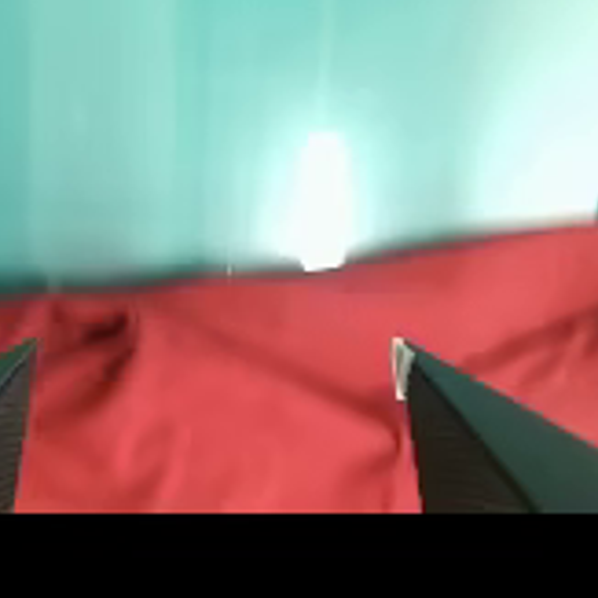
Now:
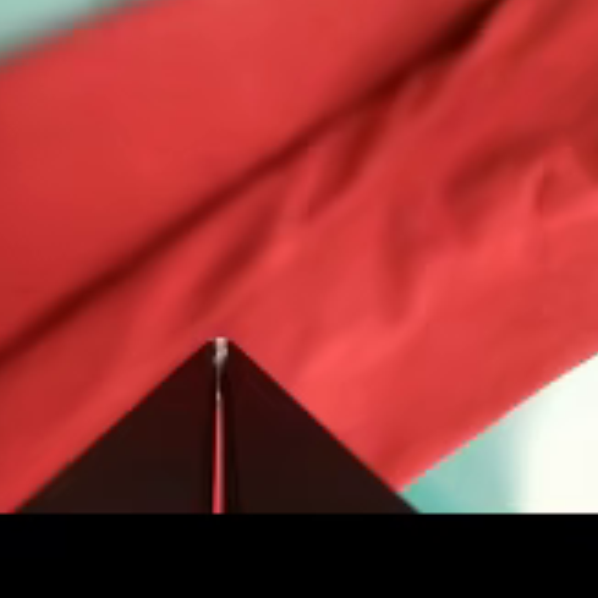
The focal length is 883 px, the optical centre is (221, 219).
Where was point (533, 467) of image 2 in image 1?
out of view
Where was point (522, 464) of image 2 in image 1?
out of view
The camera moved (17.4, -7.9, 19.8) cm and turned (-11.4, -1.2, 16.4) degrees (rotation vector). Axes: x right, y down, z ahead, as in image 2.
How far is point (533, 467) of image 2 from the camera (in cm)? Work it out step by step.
Match in image 1: out of view, so can't triangulate
Depth by eye ~ 36.6 cm
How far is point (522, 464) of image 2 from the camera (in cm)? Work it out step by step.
Match in image 1: out of view, so can't triangulate
Depth by eye ~ 36.2 cm
